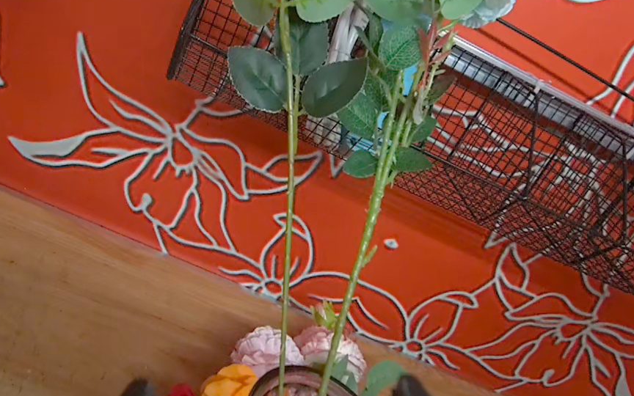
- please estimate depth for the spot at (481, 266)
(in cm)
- 73.6 cm
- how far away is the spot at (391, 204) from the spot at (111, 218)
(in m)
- 0.379 m
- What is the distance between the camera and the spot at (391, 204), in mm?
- 679 mm
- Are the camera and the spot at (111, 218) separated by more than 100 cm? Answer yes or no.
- no
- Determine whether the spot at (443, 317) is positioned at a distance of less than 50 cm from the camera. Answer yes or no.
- no
